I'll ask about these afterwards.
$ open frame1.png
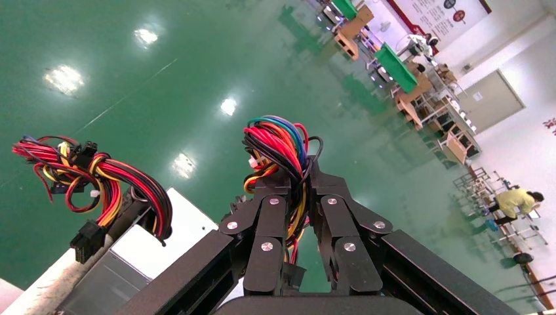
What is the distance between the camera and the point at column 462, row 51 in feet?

17.9

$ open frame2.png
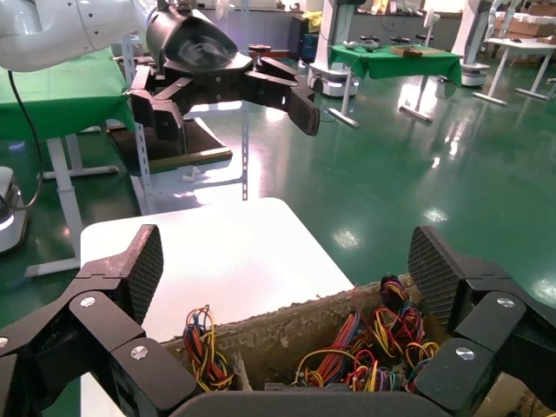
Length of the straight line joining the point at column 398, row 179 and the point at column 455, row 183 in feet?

1.2

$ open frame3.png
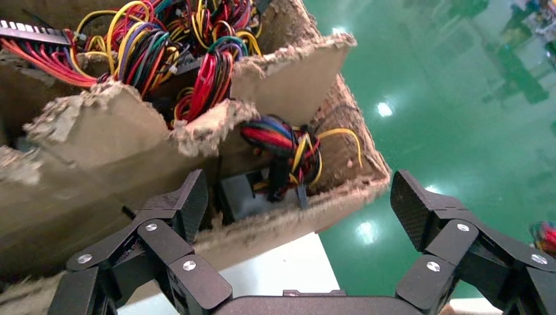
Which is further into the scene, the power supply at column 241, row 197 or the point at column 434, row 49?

point at column 434, row 49

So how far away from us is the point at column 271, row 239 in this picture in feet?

0.7

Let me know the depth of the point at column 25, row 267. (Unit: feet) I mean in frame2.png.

5.1

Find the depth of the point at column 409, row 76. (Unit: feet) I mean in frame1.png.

15.0

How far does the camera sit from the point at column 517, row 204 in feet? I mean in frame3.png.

6.2

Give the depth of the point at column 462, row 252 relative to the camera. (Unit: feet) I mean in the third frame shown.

0.3

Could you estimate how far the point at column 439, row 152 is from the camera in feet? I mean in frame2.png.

9.3

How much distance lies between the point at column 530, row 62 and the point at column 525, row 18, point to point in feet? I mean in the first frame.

2.5

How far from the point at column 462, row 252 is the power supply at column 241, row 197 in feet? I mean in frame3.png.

0.8

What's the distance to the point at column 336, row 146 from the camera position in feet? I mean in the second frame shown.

9.3

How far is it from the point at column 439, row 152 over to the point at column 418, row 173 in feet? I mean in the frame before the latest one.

1.4

